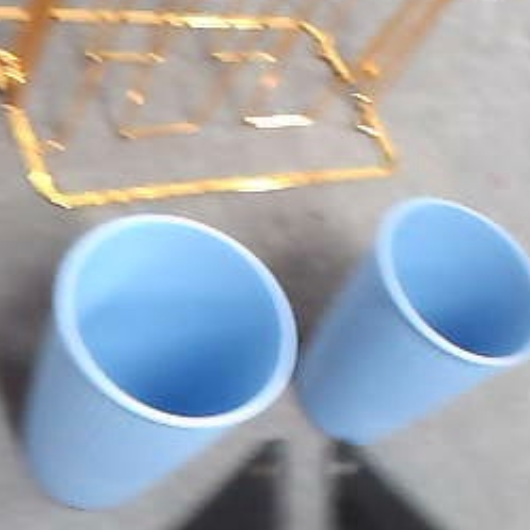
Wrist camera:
Query: depth from camera for the pale blue cup at (x=169, y=348)
Options: 15 inches | 22 inches
Result: 15 inches
Query: Tell me how wide the pale blue cup at (x=169, y=348) is.
Options: 21 inches | 7 inches | 12 inches | 4 inches
Result: 4 inches
